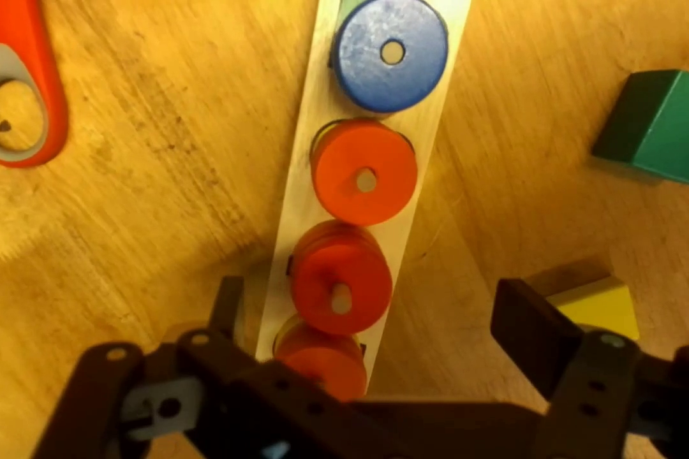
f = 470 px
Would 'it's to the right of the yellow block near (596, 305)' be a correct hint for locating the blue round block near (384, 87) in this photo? No.
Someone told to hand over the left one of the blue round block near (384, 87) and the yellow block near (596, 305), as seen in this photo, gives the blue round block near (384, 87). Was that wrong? No.
